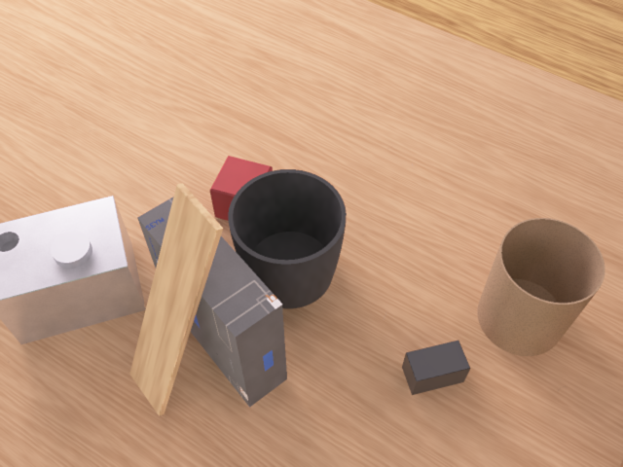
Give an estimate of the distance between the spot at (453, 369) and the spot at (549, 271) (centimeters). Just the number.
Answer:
12
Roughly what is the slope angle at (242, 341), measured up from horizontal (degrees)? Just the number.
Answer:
90
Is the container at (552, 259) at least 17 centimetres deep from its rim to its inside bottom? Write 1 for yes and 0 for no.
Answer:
0
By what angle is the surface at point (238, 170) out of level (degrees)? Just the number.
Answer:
0
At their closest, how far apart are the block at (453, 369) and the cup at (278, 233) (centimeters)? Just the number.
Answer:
8
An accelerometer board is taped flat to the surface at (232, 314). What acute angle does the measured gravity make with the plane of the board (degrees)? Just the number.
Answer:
90
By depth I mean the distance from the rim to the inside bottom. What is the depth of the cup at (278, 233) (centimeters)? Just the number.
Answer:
7
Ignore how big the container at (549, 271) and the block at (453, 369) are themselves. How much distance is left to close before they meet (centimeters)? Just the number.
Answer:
3
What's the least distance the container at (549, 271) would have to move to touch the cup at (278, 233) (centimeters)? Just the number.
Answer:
11
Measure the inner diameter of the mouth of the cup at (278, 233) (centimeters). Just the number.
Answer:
8
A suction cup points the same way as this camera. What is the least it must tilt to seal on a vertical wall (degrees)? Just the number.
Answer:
55
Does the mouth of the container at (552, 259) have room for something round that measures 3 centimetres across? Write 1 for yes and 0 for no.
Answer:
1
